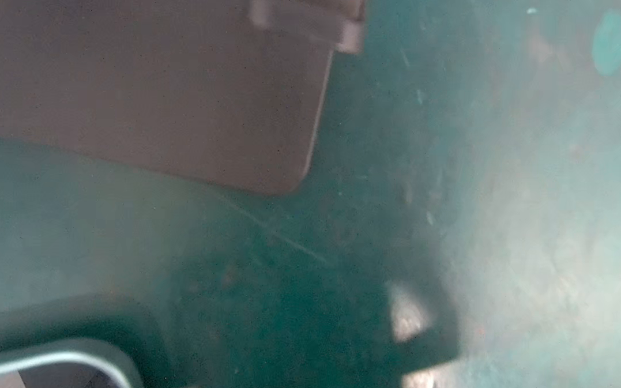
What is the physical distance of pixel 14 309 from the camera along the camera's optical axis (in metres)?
0.095

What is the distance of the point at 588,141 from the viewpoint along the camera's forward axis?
0.345 ft

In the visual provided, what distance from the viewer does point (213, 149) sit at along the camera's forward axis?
8.9 centimetres

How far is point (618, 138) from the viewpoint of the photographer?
0.347 ft

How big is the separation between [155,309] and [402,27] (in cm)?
8.8

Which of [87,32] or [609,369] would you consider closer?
[87,32]

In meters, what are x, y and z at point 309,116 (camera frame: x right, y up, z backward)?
(0.000, 0.016, -0.090)

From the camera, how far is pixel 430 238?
10.3cm

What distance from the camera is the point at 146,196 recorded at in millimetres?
95

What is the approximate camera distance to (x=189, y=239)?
0.097 m

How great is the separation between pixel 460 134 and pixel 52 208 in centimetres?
9.8

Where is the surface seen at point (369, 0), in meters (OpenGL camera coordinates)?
(0.015, 0.042, -0.095)

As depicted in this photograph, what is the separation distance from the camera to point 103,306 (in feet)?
0.318

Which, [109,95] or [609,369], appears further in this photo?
[609,369]

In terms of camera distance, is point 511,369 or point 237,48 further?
point 511,369

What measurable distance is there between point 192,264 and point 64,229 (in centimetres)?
2.7

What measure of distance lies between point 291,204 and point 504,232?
0.202 feet

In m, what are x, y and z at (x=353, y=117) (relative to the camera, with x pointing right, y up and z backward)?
(0.011, 0.017, -0.098)

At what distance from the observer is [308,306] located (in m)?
0.101

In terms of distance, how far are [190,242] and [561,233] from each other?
10.4cm
